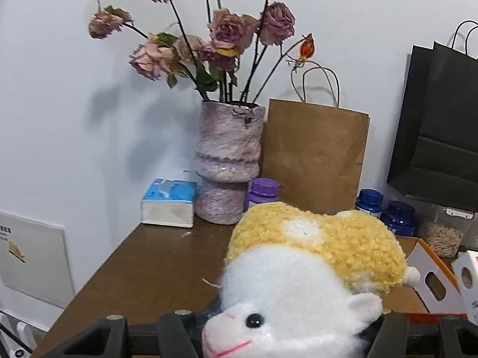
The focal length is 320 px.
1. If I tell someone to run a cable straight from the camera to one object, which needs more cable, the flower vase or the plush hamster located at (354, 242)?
the flower vase
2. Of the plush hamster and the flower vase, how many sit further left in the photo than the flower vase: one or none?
none
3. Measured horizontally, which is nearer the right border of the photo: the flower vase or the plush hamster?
the plush hamster
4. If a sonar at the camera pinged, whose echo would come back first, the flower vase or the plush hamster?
the plush hamster
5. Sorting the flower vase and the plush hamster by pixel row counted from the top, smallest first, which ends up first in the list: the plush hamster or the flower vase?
the flower vase
